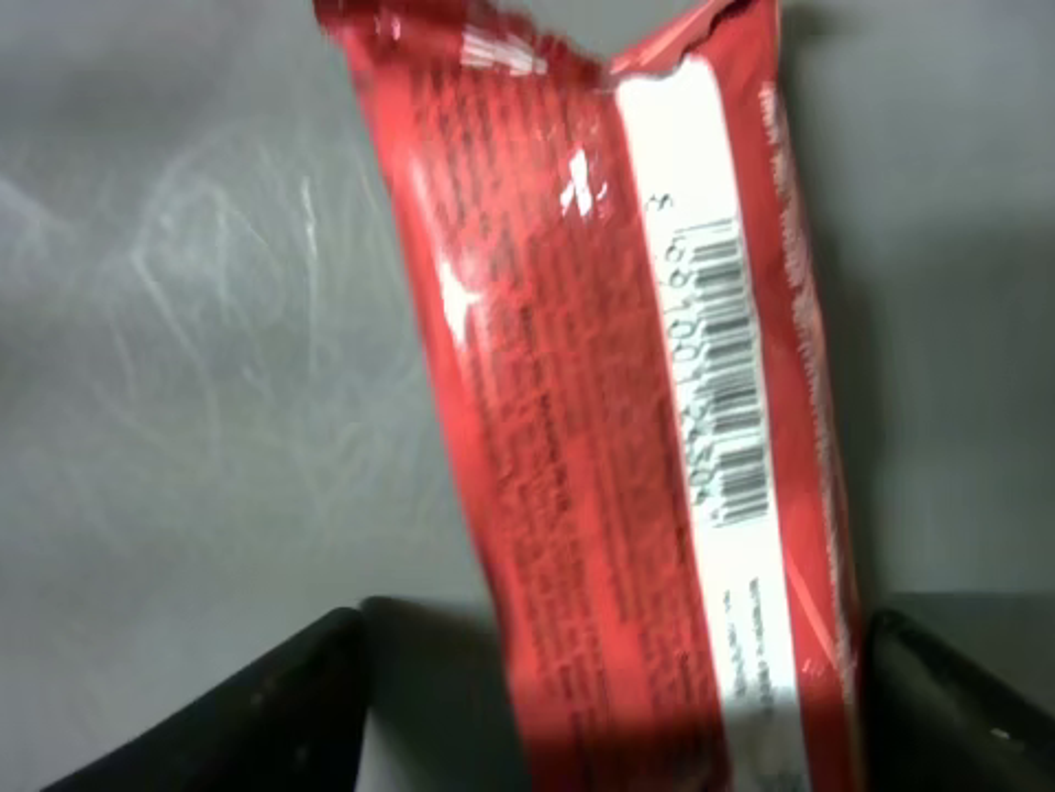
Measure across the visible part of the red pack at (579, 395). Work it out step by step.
Actual span ≈ 4.3 cm
Opposite edges: (442, 415), (825, 362)
Span in the image = √((825 - 442)² + (415 - 362)²) = 387 px
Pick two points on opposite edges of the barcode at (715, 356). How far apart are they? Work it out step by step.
Actual span ≈ 3.3 cm
Opposite edges: (704, 225), (731, 525)
Span in the image = √((731 - 704)² + (525 - 225)²) = 301 px
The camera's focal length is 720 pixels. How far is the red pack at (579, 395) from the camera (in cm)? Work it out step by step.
Depth = focal length · actual span / span in the image = 720 · 4.3 / 387 = 8.0 cm
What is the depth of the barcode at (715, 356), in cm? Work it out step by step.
Depth = focal length · actual span / span in the image = 720 · 3.3 / 301 = 7.9 cm
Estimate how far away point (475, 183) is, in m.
0.08
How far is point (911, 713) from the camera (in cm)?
7.8
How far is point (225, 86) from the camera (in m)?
0.09
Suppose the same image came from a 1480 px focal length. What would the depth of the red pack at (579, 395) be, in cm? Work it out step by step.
Depth = focal length · actual span / span in the image = 1480 · 4.3 / 387 = 16.4 cm
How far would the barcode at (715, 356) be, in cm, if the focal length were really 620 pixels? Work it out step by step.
Depth = focal length · actual span / span in the image = 620 · 3.3 / 301 = 6.8 cm
